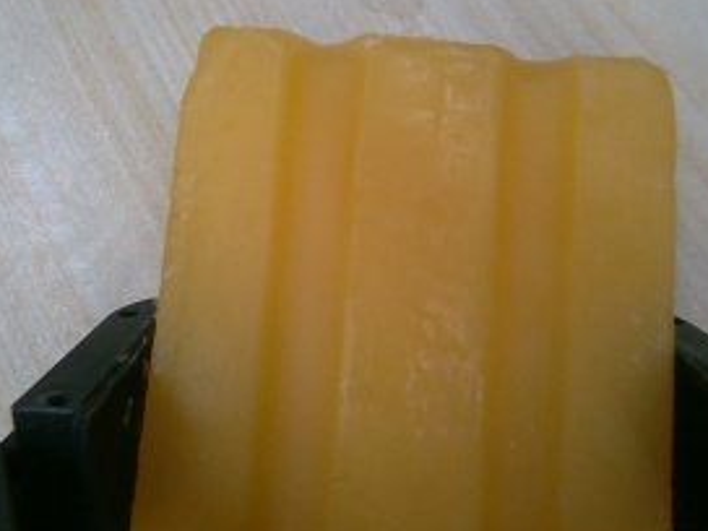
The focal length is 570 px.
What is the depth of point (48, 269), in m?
0.108
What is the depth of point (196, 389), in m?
0.074
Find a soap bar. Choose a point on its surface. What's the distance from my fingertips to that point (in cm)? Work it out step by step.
Where the fingertips would meet: pixel (377, 318), depth ≈ 11.2 cm
Soap bar: pixel (407, 430), depth ≈ 7.2 cm
Forward = object depth - fingertip depth = 7.2 - 11.2 = -4.0 cm
Right of the fingertips ≈ 0.1 cm
Down from the fingertips ≈ 1.2 cm
Total distance = √(forward² + right² + down²) = √((-4.0)² + 0.1² + 1.2²) = 4.2 cm
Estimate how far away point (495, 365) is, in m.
0.073
